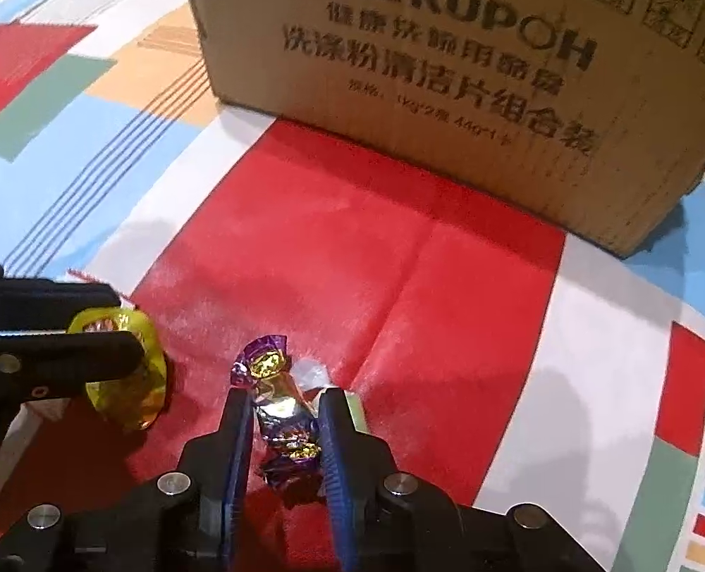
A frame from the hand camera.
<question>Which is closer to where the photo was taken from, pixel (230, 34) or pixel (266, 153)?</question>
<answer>pixel (230, 34)</answer>
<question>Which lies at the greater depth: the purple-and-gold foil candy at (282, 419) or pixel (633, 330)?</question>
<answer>pixel (633, 330)</answer>
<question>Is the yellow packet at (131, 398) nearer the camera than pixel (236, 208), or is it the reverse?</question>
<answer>the yellow packet at (131, 398)</answer>
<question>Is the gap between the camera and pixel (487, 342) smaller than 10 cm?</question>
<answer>no</answer>
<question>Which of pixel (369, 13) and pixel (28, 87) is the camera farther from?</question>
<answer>pixel (28, 87)</answer>
